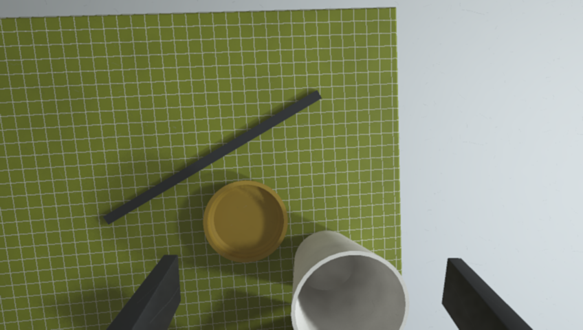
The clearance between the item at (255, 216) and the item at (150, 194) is 1.0 in.
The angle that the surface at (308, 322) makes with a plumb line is 8 deg.
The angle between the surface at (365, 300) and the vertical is 8 deg.
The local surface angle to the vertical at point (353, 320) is 8 deg.
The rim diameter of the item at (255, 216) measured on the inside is 2.8 in.
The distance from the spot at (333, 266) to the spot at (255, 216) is 3.7 in.
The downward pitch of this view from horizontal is 81 deg.
